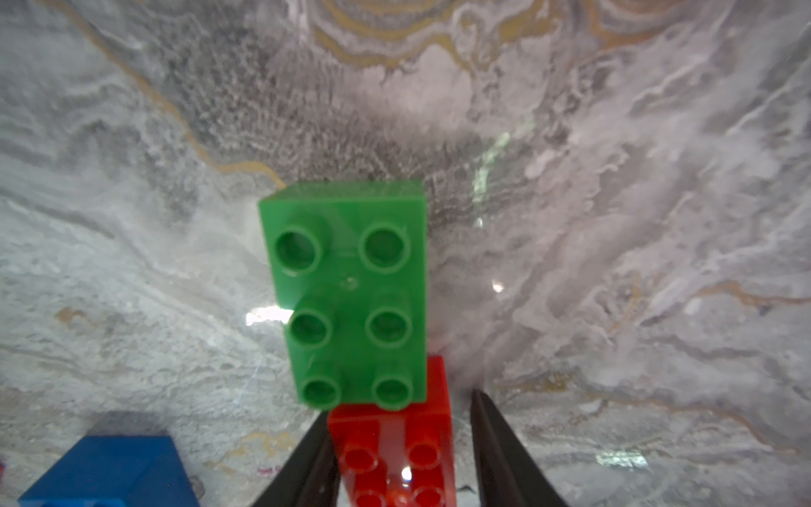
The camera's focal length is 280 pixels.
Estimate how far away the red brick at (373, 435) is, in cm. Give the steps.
Real size ≈ 3.1 cm
Edges: (331, 438), (452, 431)
Size in pixels = √((452 − 331)² + (438 − 431)²) = 121 px
Distance = focal length × real size ÷ size in pixels = 280 × 3.1 ÷ 121 = 7.2 cm
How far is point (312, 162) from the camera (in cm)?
6.9
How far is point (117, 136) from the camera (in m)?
0.07
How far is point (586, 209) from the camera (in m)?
0.07
